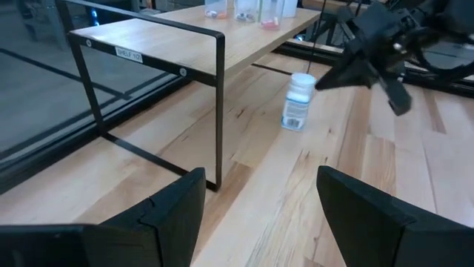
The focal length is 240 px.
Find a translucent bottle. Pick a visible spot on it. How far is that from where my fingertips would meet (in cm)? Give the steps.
Where the fingertips would meet: at (261, 178), depth ≈ 11.0 cm
Translucent bottle: at (274, 22), depth ≈ 33.9 cm
Ahead = object depth - fingertip depth = 33.9 - 11.0 = 22.9 cm
Right of the fingertips ≈ 4.0 cm
Down from the fingertips ≈ -18.0 cm
Distance = √(ahead² + right² + down²) = √(22.9² + 4.0² + (-18.0)²) = 29.4 cm
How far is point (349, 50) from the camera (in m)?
0.344
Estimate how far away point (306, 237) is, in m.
0.251
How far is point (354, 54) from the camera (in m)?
0.337
